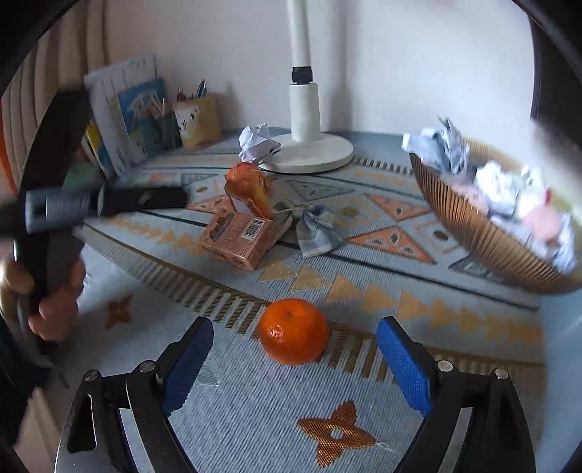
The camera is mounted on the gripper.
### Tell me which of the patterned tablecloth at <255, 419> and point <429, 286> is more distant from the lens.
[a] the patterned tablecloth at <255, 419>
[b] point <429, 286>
[b] point <429, 286>

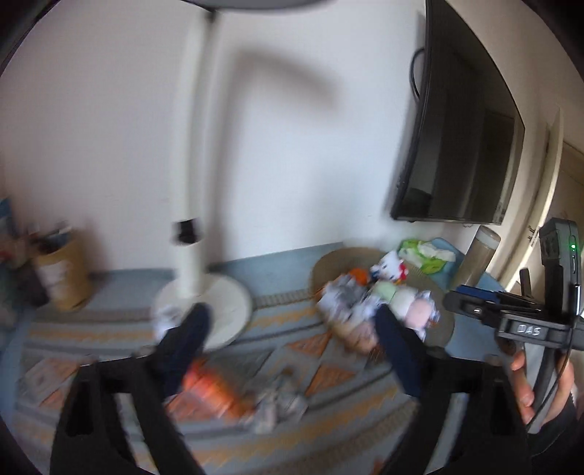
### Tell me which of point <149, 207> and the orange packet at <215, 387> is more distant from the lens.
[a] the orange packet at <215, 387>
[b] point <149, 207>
[b] point <149, 207>

